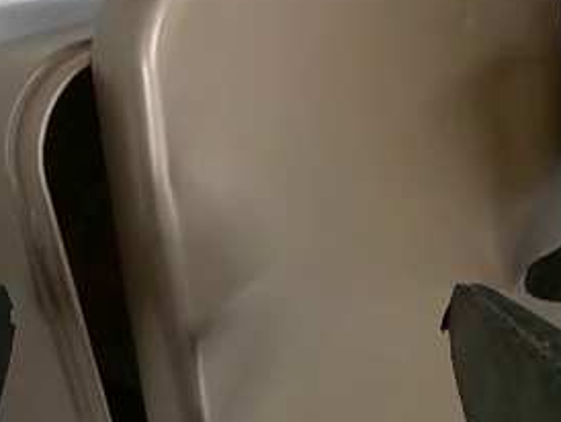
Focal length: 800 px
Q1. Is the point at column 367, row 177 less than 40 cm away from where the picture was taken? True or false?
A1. true

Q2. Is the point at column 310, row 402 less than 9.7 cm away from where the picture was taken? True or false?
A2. false

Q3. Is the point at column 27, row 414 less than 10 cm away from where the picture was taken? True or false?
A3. false

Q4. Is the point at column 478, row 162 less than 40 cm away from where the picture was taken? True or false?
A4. true

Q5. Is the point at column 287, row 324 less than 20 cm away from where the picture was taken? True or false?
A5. true

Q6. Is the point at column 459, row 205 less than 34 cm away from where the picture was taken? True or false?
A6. true

